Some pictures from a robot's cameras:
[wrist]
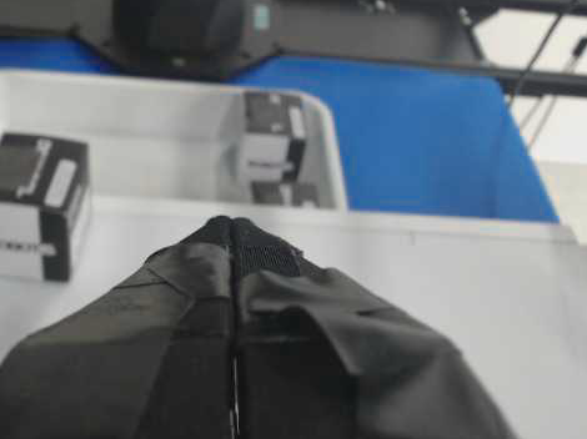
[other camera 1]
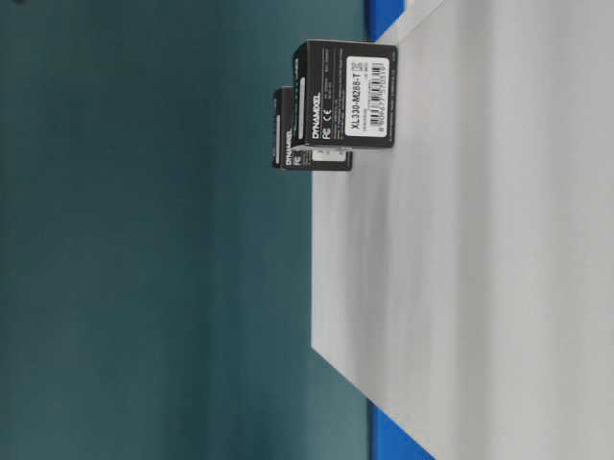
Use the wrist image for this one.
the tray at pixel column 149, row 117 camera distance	25.2 inches
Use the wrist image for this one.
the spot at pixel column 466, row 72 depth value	31.1 inches
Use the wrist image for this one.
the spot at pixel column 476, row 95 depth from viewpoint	29.8 inches
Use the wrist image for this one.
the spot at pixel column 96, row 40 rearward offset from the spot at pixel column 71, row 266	11.1 inches
